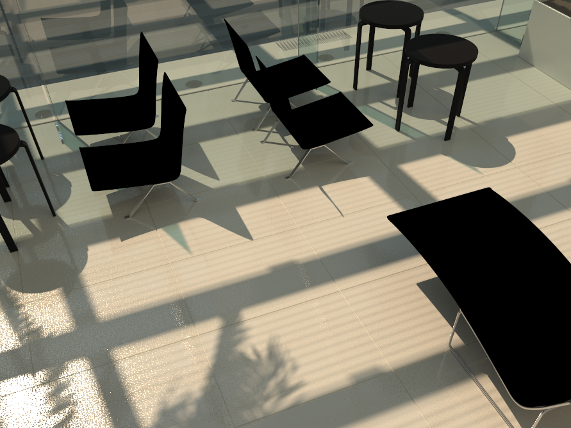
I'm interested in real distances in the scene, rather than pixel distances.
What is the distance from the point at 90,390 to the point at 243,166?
274cm

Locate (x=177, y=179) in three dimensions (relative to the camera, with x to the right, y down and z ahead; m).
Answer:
(-1.02, -0.31, 5.44)

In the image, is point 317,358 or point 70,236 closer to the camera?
point 317,358

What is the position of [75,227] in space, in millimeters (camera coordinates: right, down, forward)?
(-1816, 119, 4912)

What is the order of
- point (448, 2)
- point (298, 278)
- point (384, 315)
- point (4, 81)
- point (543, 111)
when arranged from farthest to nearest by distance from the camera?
1. point (448, 2)
2. point (543, 111)
3. point (4, 81)
4. point (298, 278)
5. point (384, 315)

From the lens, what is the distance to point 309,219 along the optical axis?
4.94 meters

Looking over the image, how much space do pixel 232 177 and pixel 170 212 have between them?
0.73m

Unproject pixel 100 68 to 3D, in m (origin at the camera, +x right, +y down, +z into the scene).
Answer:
(-1.93, -1.48, 6.22)

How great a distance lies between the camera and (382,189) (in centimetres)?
526

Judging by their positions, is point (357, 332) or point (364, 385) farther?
point (357, 332)

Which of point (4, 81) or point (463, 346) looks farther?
point (4, 81)

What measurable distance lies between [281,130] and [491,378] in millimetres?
3477

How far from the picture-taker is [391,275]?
438 cm

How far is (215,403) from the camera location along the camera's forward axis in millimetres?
3476

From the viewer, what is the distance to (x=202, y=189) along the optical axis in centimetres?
530

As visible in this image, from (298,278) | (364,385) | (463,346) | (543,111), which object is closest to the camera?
(364,385)

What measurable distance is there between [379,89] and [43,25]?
356 cm

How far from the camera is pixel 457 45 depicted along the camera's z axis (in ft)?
18.8

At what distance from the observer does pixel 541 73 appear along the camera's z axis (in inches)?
276

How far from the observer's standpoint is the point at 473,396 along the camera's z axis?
3480mm

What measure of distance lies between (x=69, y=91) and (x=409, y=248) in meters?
3.97

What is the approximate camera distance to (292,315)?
13.3 ft

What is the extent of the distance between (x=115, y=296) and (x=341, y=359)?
1.81 m
